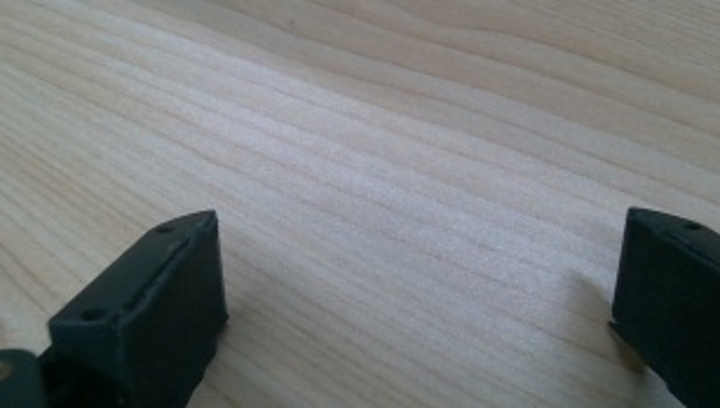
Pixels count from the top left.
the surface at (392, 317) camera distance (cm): 10.3
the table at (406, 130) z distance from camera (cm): 12.5
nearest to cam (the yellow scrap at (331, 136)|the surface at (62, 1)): not visible
